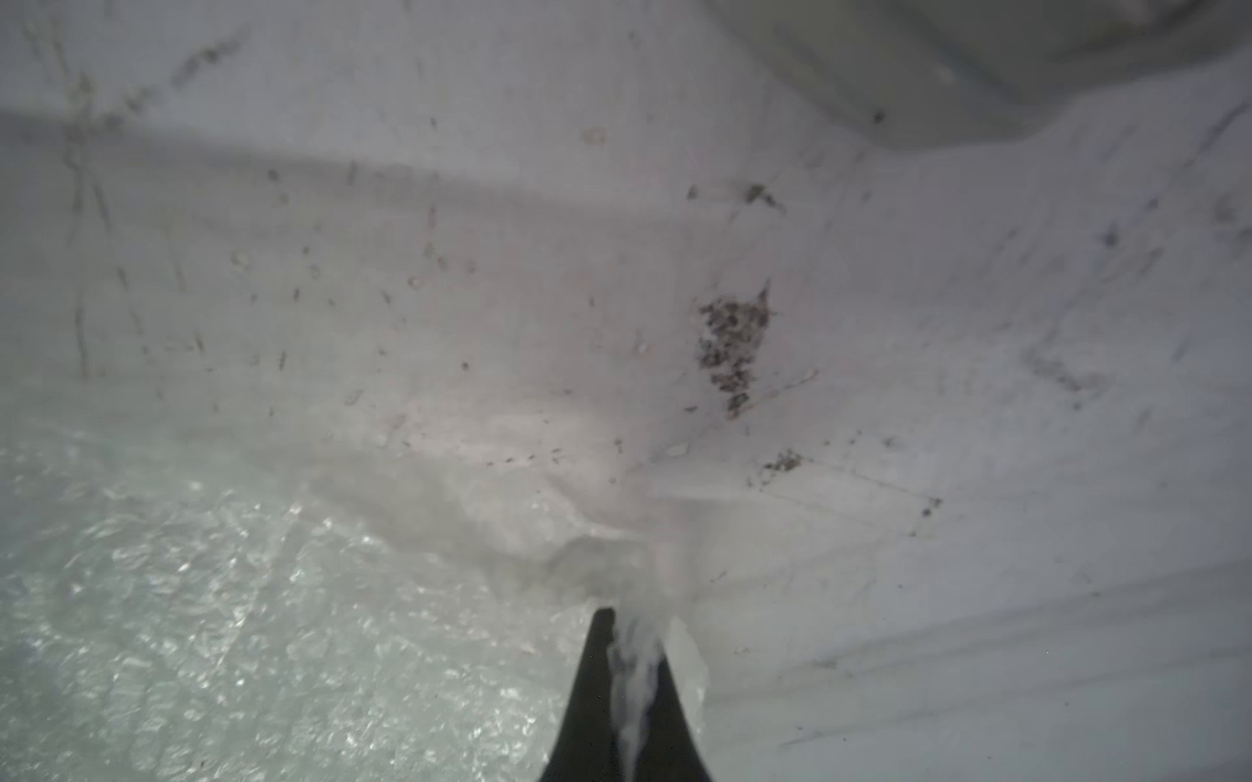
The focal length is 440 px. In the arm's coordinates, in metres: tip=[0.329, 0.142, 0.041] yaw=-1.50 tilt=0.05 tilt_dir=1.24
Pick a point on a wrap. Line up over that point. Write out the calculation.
Wrap: at (236, 610)
Going straight down, the gripper lands at: (625, 538)
Gap right in the picture ≈ -0.112 m
Gap up in the picture ≈ -0.022 m
Picture right, in the arm's axes = (cos(yaw), sin(yaw)) = (cos(-1.50), sin(-1.50)) = (0.071, -0.997)
Picture up, in the arm's axes = (-sin(yaw), cos(yaw)) = (0.997, 0.071)
Move = gap right * picture right + gap up * picture up = -0.112 * (0.071, -0.997) + (-0.022) * (0.997, 0.071) = (-0.030, 0.110) m
Goal = tip + move = (0.329, 0.142) + (-0.030, 0.110) = (0.299, 0.252) m
Distance to move = sqrt((-0.030)^2 + 0.110^2) = 0.114 m
Already lined up (within 0.02 m)? 0.114 >= 0.02, so no
